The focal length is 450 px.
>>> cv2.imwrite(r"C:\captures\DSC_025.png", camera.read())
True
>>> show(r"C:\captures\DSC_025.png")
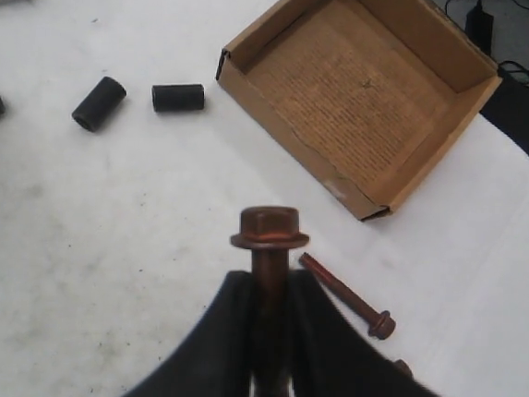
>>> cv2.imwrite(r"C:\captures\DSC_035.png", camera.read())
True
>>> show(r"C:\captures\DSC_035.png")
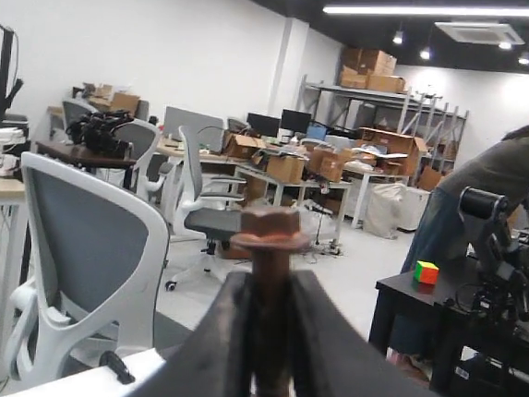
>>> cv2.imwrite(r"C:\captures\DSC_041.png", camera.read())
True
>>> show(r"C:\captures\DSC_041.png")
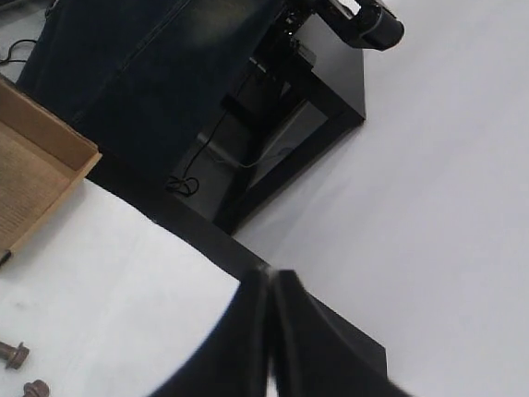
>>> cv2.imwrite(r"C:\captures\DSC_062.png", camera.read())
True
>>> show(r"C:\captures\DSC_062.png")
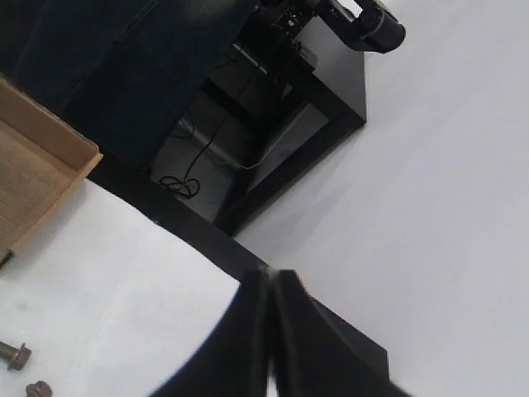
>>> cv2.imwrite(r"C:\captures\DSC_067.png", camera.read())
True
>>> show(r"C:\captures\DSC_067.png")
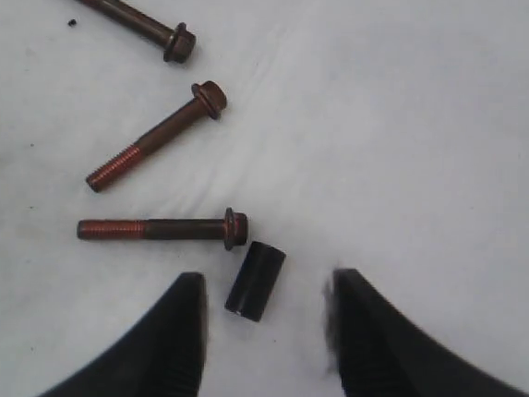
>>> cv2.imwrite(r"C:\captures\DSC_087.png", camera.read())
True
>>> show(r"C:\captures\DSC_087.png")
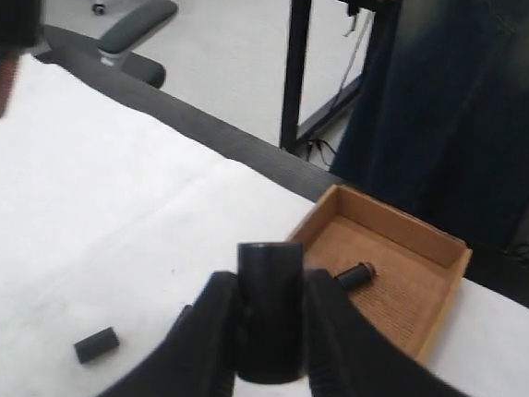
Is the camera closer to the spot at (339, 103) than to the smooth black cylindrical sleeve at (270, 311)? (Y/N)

N.

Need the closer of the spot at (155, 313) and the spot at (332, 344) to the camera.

The spot at (332, 344).

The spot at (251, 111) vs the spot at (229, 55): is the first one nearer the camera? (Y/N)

Y.

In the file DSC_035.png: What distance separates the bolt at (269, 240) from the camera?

4 inches.

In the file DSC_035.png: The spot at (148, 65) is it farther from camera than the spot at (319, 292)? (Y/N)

Y.

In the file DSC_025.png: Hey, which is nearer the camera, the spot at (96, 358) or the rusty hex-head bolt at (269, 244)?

The rusty hex-head bolt at (269, 244).

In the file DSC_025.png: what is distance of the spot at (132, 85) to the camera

12 inches.

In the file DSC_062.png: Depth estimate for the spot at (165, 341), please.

17 inches.

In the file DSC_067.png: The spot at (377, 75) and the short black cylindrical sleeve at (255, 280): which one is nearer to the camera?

The short black cylindrical sleeve at (255, 280).

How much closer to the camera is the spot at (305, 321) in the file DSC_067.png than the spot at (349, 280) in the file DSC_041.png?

25 inches.

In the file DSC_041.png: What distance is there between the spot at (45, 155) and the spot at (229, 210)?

46 inches.

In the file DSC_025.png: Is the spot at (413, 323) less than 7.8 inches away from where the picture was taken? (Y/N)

N.

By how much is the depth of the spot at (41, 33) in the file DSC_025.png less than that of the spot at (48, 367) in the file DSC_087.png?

3 inches.

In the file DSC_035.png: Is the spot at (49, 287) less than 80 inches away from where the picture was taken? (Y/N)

Y.

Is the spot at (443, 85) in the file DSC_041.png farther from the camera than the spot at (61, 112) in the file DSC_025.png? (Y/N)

Y.

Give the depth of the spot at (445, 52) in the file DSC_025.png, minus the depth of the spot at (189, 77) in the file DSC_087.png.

-69 inches.

